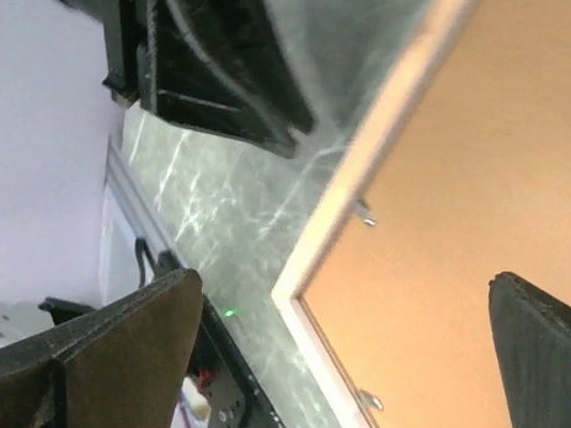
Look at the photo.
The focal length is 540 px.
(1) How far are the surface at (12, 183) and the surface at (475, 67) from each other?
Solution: 60.5 cm
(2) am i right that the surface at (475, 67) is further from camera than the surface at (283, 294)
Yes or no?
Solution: No
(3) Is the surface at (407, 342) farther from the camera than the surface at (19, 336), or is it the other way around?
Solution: The surface at (19, 336)
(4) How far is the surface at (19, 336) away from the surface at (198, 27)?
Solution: 27.5 cm
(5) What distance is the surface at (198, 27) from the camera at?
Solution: 25.1 cm
